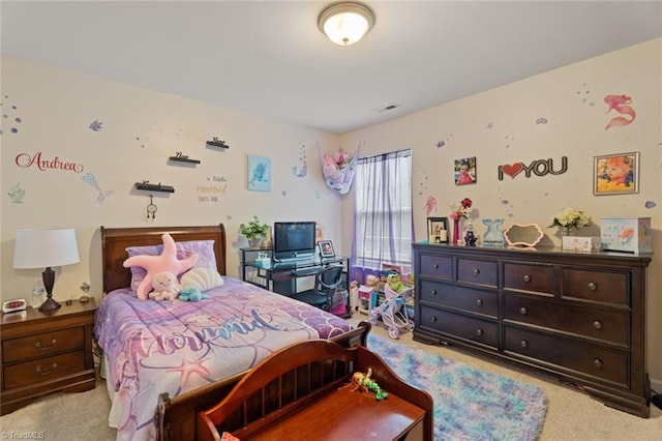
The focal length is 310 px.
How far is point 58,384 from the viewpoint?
2.20 meters

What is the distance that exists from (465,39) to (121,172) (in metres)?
3.06

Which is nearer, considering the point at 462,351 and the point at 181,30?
the point at 181,30

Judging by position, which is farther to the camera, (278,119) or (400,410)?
(278,119)

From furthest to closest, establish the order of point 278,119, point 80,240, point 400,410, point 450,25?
point 278,119 → point 80,240 → point 450,25 → point 400,410

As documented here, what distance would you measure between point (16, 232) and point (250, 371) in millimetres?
2391

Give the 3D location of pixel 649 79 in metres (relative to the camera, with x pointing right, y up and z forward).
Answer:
(2.33, 1.04, 2.26)

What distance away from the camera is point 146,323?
185cm

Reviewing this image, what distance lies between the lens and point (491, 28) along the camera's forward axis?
2.03 metres

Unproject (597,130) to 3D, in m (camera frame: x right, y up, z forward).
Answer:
(2.13, 0.72, 2.47)

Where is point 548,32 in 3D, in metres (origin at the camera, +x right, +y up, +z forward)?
(1.48, 1.27, 2.09)

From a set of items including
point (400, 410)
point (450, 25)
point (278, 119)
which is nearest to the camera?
point (400, 410)

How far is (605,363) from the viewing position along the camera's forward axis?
83.0 inches

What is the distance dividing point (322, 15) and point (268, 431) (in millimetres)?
2220

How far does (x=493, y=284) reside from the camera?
2.64 meters

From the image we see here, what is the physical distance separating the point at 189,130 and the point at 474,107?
2.96 metres

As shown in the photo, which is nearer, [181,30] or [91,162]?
[181,30]

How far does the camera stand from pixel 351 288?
4.21 m

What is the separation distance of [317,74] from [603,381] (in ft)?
10.3

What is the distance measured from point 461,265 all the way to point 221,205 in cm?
258

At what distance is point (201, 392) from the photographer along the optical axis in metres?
1.21

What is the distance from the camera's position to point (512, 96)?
9.50 feet

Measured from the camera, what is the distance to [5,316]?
7.13 feet
